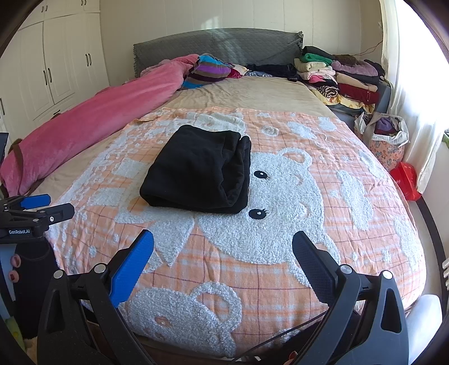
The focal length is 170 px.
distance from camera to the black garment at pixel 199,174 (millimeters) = 297
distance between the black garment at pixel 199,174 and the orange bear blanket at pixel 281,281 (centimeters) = 22.0
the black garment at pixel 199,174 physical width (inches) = 7.8
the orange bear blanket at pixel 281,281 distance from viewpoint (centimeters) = 21.5
